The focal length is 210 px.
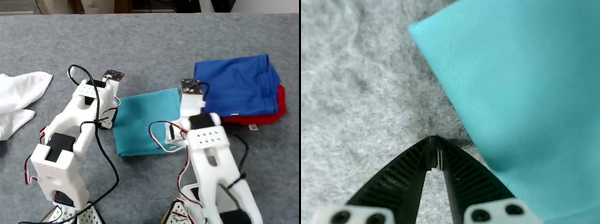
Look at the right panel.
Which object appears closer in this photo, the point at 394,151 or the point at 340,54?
the point at 340,54

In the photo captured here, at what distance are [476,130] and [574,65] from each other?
59 mm

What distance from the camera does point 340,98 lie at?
121 mm

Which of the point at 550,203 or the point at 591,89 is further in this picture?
the point at 550,203

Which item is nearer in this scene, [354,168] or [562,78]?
[562,78]

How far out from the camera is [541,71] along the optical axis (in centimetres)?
10.7

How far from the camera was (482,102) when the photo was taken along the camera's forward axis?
11.4cm

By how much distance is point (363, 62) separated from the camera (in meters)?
0.111

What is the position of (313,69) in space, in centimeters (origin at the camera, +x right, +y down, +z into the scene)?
(-6.9, -2.1, 11.2)

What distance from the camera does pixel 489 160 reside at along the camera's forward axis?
0.436 ft

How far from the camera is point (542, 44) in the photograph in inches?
3.98

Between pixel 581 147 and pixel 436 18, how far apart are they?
0.109 m

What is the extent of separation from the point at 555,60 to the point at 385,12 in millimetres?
85

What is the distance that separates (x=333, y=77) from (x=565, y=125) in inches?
5.11

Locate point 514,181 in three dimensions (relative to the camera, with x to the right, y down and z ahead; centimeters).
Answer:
(4.5, 4.7, 13.9)

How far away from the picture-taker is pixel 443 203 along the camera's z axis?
0.158 m

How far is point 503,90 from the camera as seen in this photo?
0.111 meters

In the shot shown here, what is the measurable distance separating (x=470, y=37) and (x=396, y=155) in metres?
0.090

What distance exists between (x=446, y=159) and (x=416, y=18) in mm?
71

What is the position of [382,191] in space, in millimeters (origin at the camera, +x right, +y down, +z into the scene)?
(-25, 33, 86)

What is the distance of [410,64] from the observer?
0.368 ft
